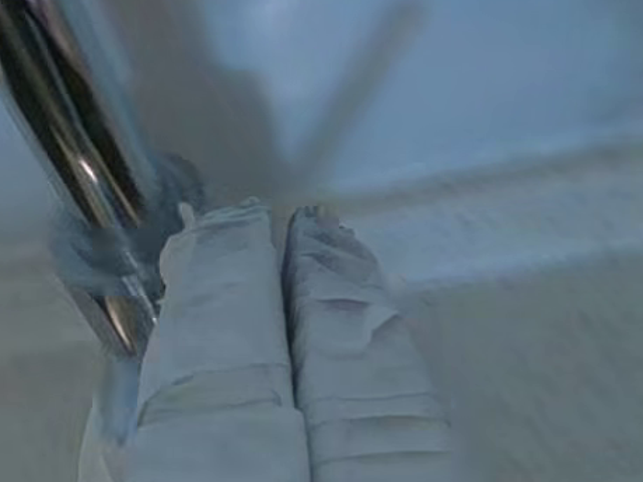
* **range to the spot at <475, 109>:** 28.1 cm
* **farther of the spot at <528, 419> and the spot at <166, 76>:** the spot at <528, 419>
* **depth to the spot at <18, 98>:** 17.3 cm
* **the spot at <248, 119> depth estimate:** 27.3 cm
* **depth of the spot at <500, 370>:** 31.3 cm
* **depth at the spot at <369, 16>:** 25.2 cm
